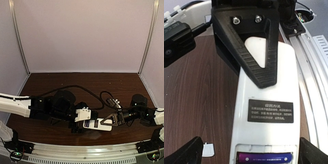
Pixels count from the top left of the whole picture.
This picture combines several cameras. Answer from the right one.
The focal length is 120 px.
For the fingertips to be even with the remote control located at column 272, row 92, the arm must advance 1.4 cm.
For a straight-on approach to the black label located at column 270, row 110, shift the end effector 1.5 cm to the right and 3.6 cm up.
To center the remote control located at column 272, row 92 on the tool axis, the gripper moves 1.7 cm to the right and 4.6 cm up.
